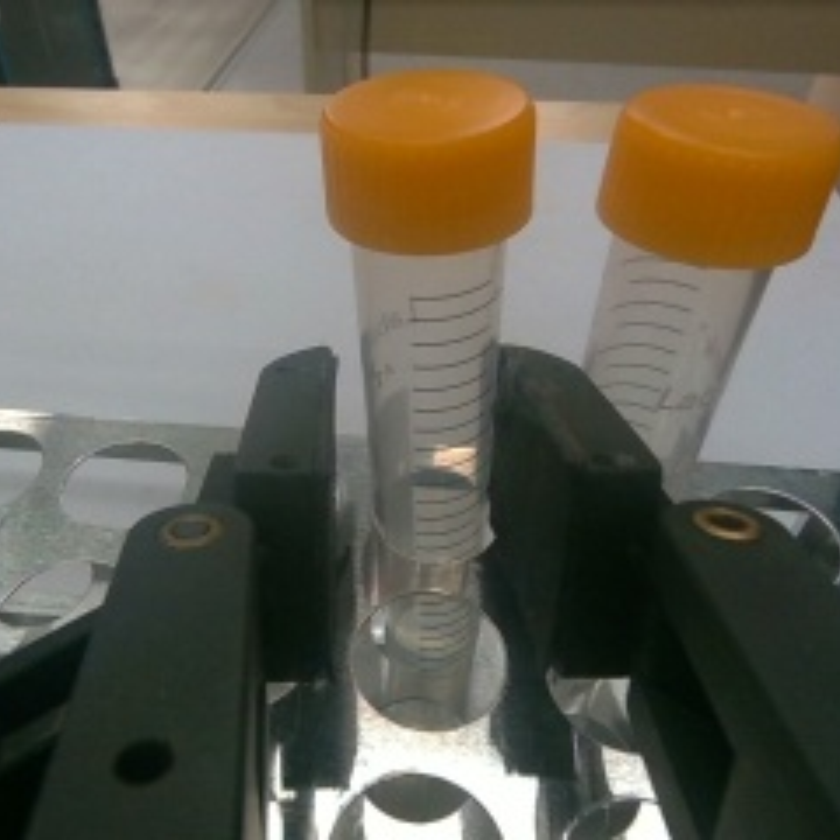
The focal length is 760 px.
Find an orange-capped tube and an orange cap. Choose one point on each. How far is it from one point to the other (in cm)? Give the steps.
Orange-capped tube: at (722, 152), depth ≈ 6.7 cm
Orange cap: at (425, 131), depth ≈ 6.2 cm
Gap across the image ≈ 2.7 cm
Depth gap = 6.7 − 6.2 = 0.5 cm
Total distance = √(gap across the image² + depth gap²) = √(2.7² + 0.5²) = 2.7 cm
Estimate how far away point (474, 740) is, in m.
0.077
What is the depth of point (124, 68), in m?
2.391
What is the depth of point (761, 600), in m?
0.061
